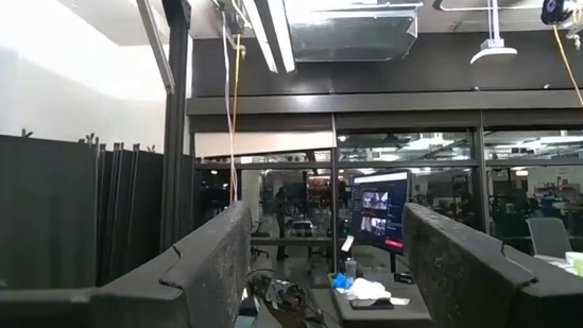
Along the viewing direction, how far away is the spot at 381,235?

about 4.5 ft

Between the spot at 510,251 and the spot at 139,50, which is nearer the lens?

the spot at 510,251

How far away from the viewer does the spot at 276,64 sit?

about 9.9 ft

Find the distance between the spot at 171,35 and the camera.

about 2.6 ft

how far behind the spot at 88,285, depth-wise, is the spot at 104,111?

about 1.4 ft

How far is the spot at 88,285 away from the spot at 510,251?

about 8.4 ft

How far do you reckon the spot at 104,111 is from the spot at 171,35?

about 6.9 ft

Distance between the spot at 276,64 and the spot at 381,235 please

about 6.8 ft

